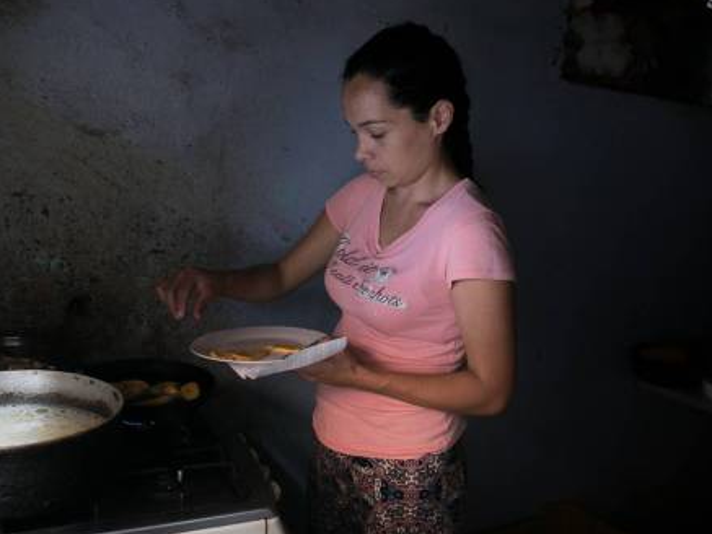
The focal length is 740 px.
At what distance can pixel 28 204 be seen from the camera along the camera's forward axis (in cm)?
165

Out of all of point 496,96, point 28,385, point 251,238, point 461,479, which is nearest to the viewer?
point 28,385

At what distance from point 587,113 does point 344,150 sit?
0.93m

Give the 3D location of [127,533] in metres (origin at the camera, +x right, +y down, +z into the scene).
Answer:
(-0.36, 0.43, 1.16)

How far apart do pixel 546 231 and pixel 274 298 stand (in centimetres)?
107

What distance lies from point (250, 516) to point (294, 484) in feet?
2.93

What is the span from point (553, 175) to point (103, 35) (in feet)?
4.85

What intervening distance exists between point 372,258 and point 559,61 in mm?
1207

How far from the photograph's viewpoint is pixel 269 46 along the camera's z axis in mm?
1874

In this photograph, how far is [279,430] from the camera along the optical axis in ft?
6.83

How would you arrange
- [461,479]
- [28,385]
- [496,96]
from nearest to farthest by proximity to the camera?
[28,385] < [461,479] < [496,96]

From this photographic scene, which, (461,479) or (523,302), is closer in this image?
(461,479)

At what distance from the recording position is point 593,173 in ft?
8.37

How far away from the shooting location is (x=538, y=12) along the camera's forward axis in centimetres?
229

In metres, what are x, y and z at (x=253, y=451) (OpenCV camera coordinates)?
(-0.22, 0.39, 1.56)

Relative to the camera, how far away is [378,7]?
2.02 meters

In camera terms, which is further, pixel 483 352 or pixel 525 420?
pixel 525 420

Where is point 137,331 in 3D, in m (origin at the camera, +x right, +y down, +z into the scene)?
(-0.55, 0.16, 1.82)

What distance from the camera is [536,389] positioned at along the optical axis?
8.53 feet

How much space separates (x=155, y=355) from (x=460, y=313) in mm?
853

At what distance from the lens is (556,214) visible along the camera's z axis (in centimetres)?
249

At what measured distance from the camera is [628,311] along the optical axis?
2769mm
